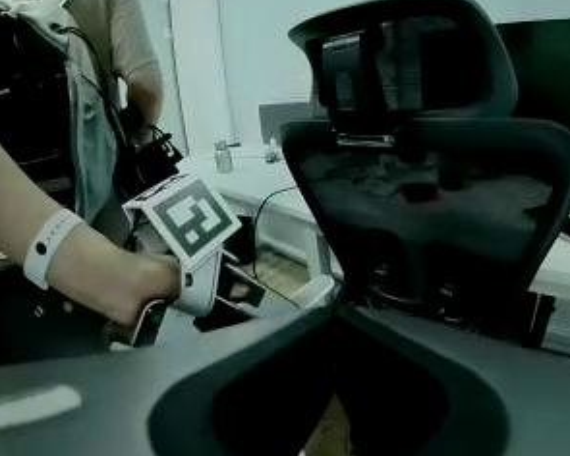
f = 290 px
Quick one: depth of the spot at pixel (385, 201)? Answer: 0.48 metres
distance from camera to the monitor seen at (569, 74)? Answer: 0.48 metres
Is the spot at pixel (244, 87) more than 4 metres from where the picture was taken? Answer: nope
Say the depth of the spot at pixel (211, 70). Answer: 1.91 metres
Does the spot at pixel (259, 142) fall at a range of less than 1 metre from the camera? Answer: nope
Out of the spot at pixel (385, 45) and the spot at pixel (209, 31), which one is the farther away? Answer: the spot at pixel (209, 31)
